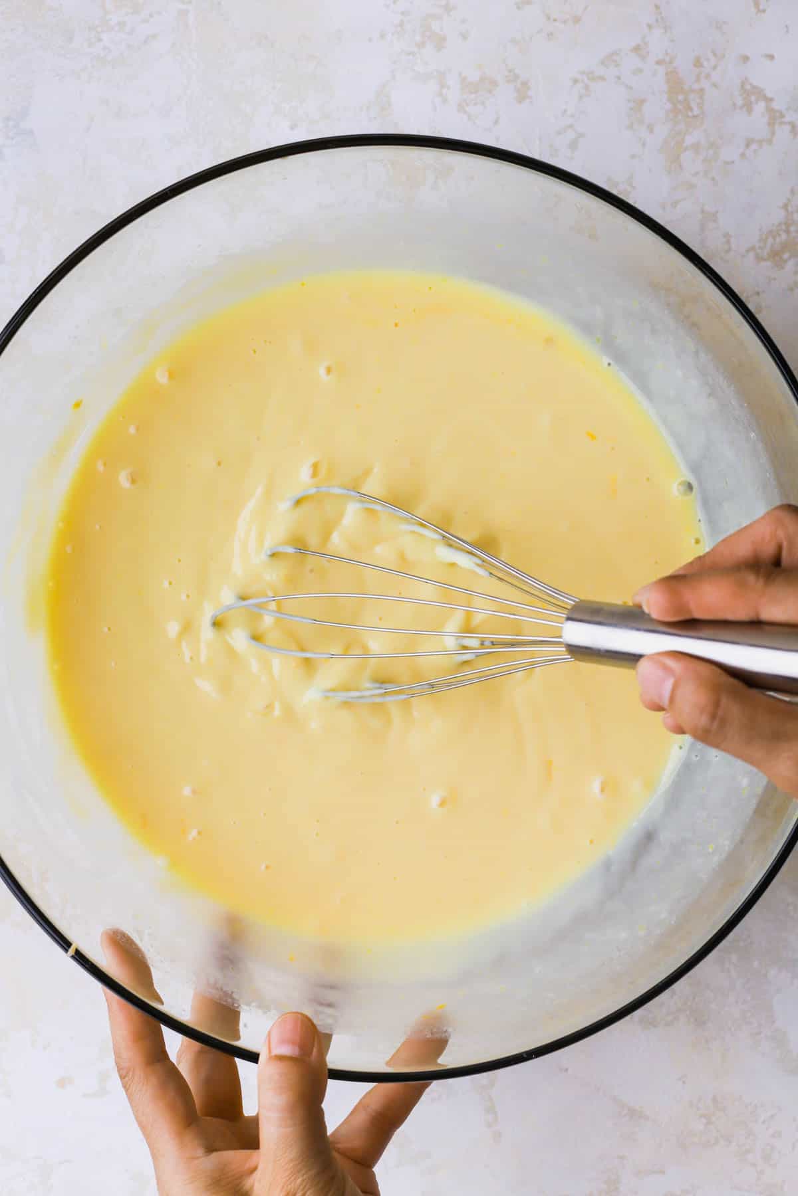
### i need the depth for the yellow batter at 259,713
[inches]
15.7

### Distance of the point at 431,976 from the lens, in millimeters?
406

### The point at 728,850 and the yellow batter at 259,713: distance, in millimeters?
145

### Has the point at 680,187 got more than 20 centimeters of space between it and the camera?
yes

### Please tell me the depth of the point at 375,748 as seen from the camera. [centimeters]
39.7

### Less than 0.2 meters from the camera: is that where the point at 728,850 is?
no

